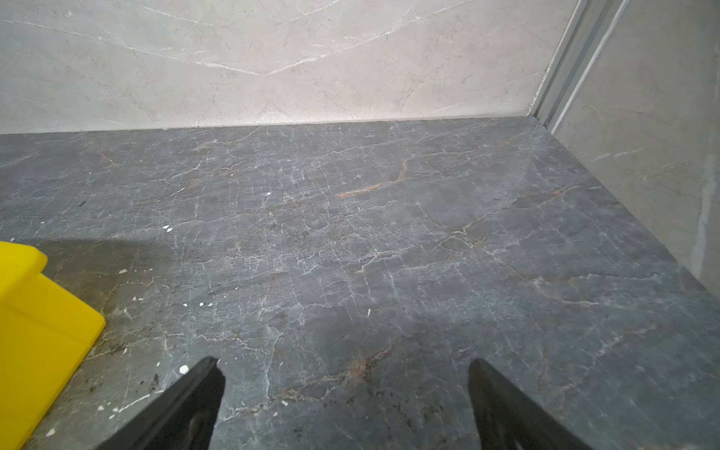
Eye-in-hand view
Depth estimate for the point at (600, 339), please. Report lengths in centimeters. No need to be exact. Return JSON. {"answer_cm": 18}
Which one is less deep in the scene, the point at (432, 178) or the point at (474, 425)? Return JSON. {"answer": "point at (474, 425)"}
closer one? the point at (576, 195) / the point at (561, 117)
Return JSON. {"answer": "point at (576, 195)"}
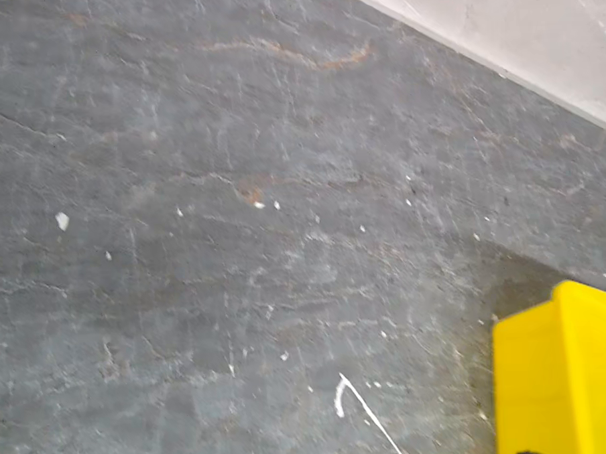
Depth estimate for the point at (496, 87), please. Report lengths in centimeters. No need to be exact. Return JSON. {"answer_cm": 51}
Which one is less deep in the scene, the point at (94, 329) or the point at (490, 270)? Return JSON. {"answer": "point at (94, 329)"}
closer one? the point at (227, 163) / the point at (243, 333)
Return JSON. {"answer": "point at (243, 333)"}
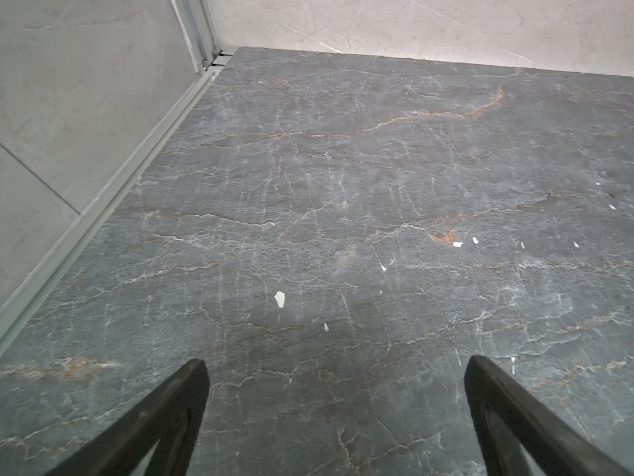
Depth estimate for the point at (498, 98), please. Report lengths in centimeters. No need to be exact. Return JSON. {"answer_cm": 28}
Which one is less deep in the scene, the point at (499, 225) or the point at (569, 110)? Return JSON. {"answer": "point at (499, 225)"}
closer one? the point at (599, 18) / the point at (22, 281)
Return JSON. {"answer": "point at (22, 281)"}
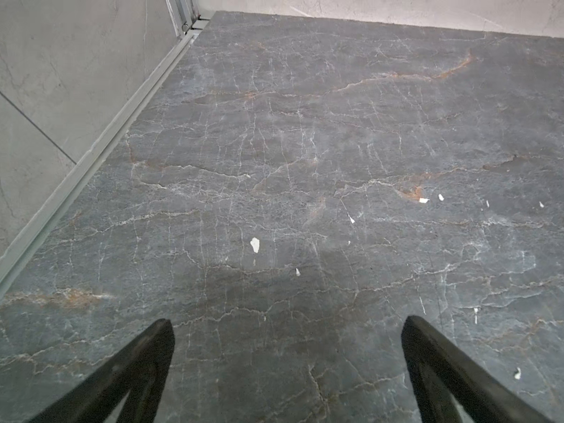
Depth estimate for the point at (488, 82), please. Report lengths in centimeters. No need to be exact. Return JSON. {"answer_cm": 24}
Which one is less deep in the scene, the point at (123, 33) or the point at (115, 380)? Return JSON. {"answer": "point at (115, 380)"}
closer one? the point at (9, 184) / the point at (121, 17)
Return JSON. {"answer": "point at (9, 184)"}
